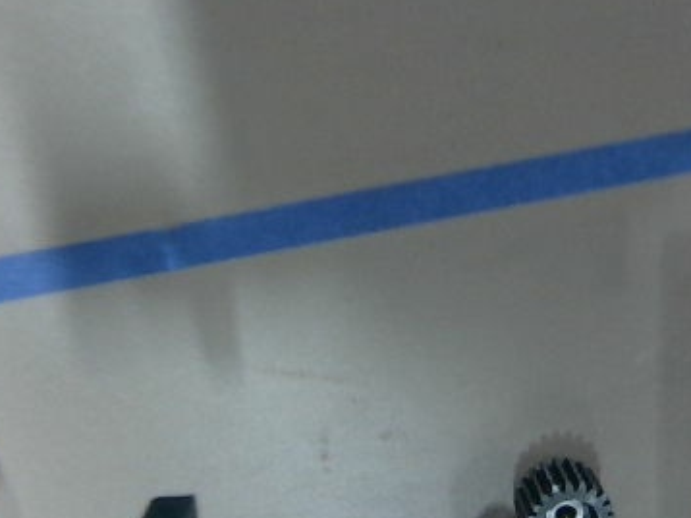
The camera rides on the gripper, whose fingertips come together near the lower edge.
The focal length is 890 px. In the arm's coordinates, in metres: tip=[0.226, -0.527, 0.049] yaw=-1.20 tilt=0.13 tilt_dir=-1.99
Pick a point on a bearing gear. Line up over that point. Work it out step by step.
Bearing gear: at (564, 511)
Spot straight below the gripper: (414, 400)
Error right in the picture: about 0.036 m
Error up in the picture: about -0.030 m
Picture right, in the arm's axes = (cos(yaw), sin(yaw)) = (cos(-1.20), sin(-1.20)) = (0.362, -0.932)
Picture up, in the arm's axes = (-sin(yaw), cos(yaw)) = (0.932, 0.362)
Move = error right * picture right + error up * picture up = 0.036 * (0.362, -0.932) + (-0.030) * (0.932, 0.362) = (-0.015, -0.044) m
New position = tip + move = (0.226, -0.527) + (-0.015, -0.044) = (0.211, -0.571) m
Length of the move = sqrt((-0.015)^2 + (-0.044)^2) = 0.046 m
Lined up before the move (within 0.02 m)? 0.046 >= 0.02, so no
